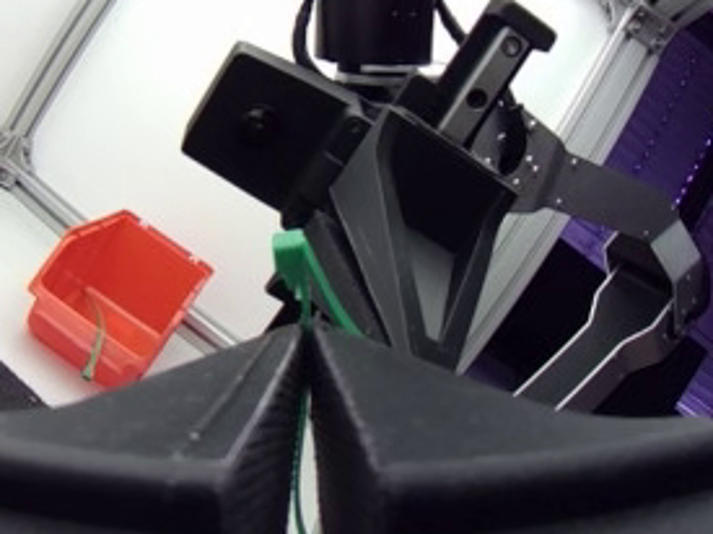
The spot at (571, 45) farther than the spot at (467, 185) by? Give it in centimeters.
59.8 centimeters.
